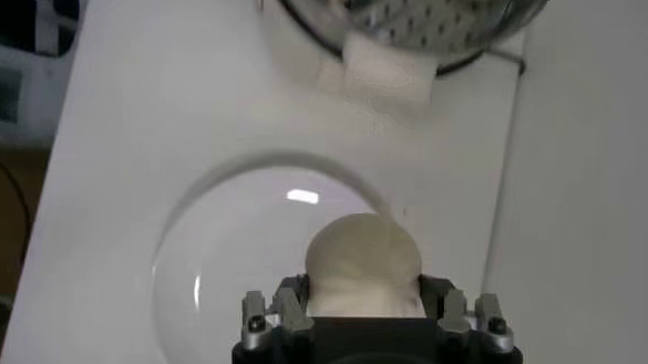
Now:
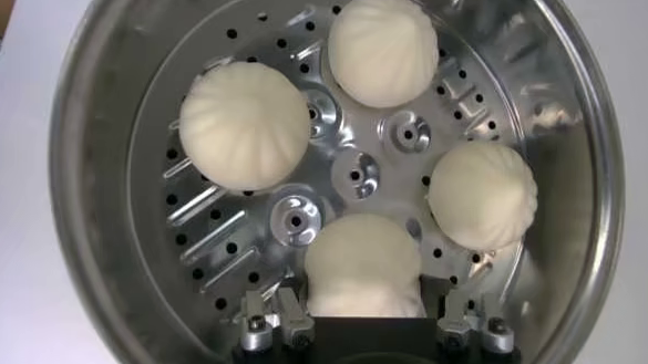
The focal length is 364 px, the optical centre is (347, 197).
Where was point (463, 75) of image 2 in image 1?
out of view
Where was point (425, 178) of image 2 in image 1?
out of view
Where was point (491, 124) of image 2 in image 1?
out of view
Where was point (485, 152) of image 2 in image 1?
out of view
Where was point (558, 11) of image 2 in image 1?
out of view
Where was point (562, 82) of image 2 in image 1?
out of view
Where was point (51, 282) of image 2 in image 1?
[164, 38]
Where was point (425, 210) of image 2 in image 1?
out of view
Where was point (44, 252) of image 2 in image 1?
[159, 15]
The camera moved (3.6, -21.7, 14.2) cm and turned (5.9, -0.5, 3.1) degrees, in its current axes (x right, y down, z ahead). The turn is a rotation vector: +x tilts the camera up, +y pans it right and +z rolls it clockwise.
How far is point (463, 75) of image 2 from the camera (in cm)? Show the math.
Same point in image 1: out of view, so can't triangulate
Estimated depth ≈ 28.4 cm
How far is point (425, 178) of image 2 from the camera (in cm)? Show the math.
Same point in image 1: out of view, so can't triangulate
Estimated depth ≈ 26.6 cm
